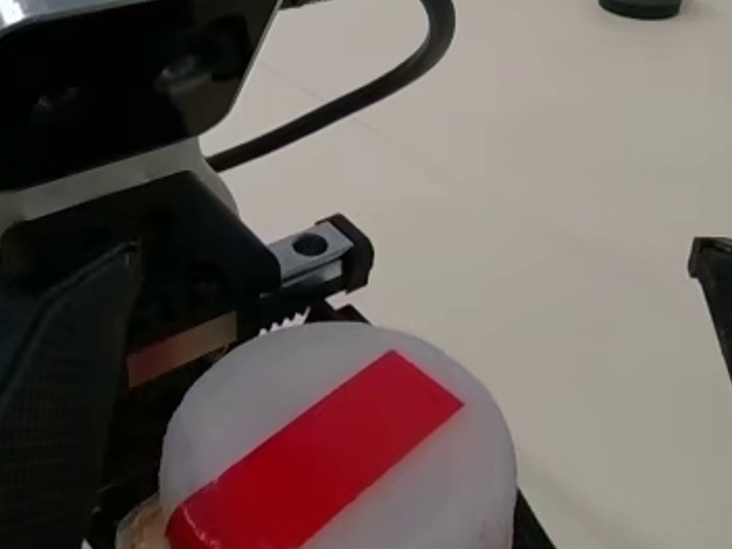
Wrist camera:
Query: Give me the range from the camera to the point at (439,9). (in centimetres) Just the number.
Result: 16.2
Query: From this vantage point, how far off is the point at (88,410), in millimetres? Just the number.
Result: 80
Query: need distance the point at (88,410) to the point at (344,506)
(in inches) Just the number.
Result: 1.2
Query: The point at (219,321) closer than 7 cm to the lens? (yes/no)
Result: no
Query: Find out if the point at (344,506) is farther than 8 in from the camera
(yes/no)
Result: no
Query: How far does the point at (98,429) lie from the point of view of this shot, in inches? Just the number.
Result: 3.2
